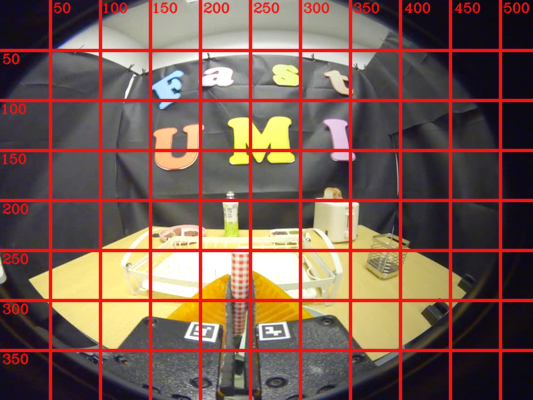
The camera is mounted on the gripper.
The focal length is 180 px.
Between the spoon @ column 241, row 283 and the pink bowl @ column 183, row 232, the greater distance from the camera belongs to the pink bowl.
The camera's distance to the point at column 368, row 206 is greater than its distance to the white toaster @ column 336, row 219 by 34.9cm.
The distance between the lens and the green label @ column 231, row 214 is 67.3cm.
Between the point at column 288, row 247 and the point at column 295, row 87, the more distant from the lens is the point at column 295, row 87.
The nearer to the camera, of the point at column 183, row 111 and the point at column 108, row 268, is the point at column 108, row 268.
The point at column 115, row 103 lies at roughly 65.3cm from the camera.
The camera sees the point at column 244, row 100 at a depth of 89.5cm.
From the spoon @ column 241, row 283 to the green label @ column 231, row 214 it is 57.7cm.
